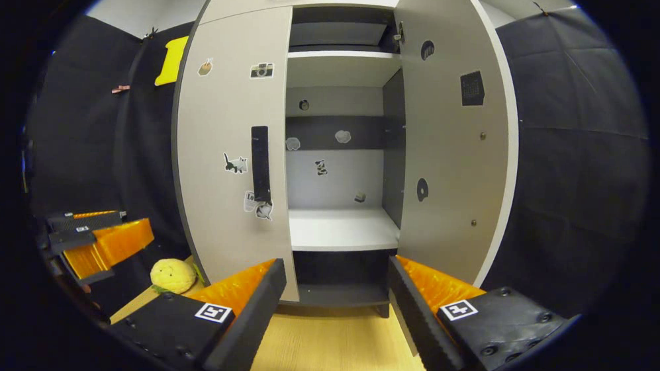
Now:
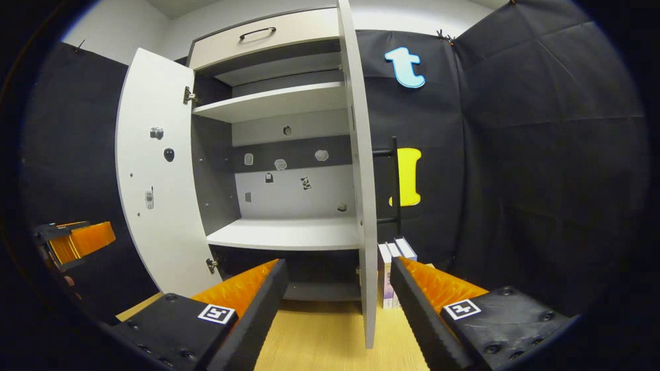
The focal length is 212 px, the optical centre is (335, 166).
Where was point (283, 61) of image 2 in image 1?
[314, 26]
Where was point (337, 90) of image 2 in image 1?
[388, 63]
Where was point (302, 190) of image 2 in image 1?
[316, 176]
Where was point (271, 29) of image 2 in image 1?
out of view
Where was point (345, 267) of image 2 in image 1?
[363, 265]
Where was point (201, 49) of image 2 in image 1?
[219, 3]
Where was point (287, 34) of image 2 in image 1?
out of view
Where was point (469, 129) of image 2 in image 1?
hidden
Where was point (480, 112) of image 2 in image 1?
hidden
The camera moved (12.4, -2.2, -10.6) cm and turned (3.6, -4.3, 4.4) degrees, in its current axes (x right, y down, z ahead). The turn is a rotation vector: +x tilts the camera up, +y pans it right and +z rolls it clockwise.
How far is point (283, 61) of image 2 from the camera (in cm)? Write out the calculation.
Same point in image 1: (314, 26)
Lens distortion: too large to triangulate
Depth by eye ≈ 64.6 cm
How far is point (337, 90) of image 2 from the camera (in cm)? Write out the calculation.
Same point in image 1: (388, 63)
Lens distortion: too large to triangulate
Depth by eye ≈ 55.8 cm
